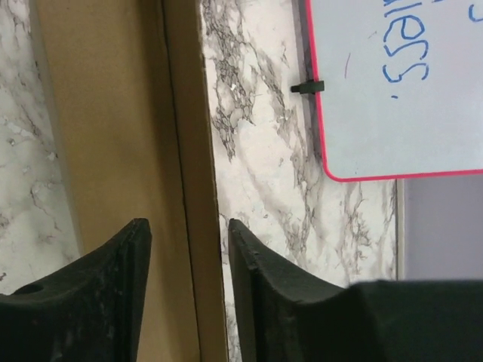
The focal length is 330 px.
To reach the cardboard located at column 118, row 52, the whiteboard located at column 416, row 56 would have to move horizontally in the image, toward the left.
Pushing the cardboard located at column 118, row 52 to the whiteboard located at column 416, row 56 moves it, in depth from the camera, farther
